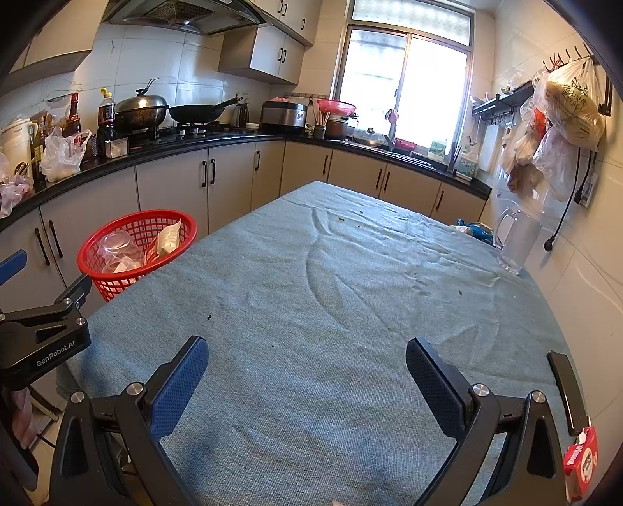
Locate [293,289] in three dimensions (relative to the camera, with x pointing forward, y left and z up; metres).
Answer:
(0.266, 0.015, -0.023)

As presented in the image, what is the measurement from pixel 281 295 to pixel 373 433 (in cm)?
16.6

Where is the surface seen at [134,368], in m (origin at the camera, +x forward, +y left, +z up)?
(0.145, 0.141, -0.081)

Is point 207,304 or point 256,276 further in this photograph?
point 256,276

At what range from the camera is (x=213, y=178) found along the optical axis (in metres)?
1.030

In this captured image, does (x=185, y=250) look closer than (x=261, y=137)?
Yes

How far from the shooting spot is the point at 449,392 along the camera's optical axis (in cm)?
6.4

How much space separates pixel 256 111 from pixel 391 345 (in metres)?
2.249

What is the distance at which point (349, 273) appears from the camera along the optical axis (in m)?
0.310

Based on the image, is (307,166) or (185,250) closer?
(185,250)

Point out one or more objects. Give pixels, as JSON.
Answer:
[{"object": "small red carton", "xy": [580, 463]}, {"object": "glass mug", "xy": [518, 241]}]

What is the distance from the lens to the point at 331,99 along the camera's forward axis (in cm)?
156.1

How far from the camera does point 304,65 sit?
1564 millimetres

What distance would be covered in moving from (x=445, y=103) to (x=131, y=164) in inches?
85.70

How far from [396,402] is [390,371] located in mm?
33

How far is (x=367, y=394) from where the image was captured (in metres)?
0.171

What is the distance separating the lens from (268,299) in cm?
24.5

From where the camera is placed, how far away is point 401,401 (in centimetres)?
16.7
